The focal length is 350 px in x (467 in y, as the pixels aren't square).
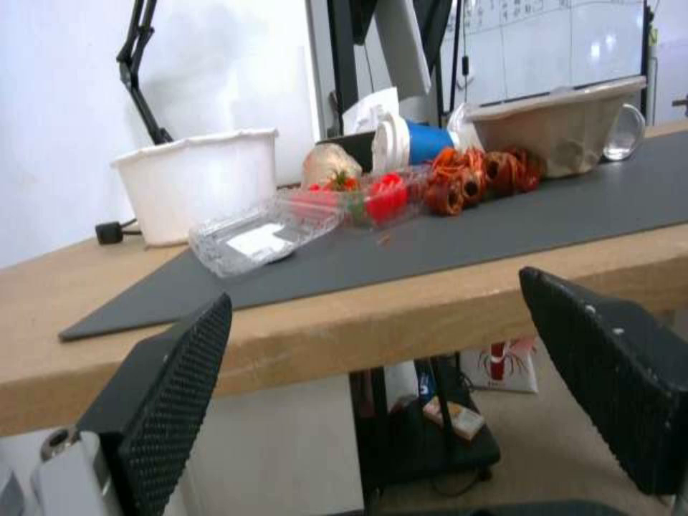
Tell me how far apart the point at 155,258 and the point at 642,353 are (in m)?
0.446

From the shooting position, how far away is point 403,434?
119.9 cm

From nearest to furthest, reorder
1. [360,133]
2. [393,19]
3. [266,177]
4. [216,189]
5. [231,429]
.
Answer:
[216,189] < [266,177] < [360,133] < [231,429] < [393,19]

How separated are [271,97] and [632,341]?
0.763 metres

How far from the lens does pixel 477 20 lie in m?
2.453

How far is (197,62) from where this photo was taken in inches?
30.32

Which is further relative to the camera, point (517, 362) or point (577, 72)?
point (577, 72)

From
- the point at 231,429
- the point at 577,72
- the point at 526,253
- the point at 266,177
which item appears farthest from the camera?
the point at 577,72

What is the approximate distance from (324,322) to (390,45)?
1.444 meters

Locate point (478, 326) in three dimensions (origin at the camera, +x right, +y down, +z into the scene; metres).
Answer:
(0.067, 0.022, 0.177)

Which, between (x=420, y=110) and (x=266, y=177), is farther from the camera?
(x=420, y=110)

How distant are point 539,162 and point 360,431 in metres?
1.026

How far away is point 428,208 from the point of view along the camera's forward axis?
1.124 feet

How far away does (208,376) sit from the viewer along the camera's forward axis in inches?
4.14

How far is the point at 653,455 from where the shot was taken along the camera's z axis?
0.229 ft

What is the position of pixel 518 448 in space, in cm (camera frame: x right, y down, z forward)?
(58.5, 46.0, 118.6)

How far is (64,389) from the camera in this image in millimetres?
178

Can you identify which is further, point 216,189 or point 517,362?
point 517,362

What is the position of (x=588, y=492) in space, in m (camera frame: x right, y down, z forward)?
(0.695, 0.484, 1.003)

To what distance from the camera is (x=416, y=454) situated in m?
1.123

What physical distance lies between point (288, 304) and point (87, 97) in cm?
84.8

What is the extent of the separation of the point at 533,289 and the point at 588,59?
10.381 ft

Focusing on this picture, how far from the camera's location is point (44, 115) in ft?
2.543
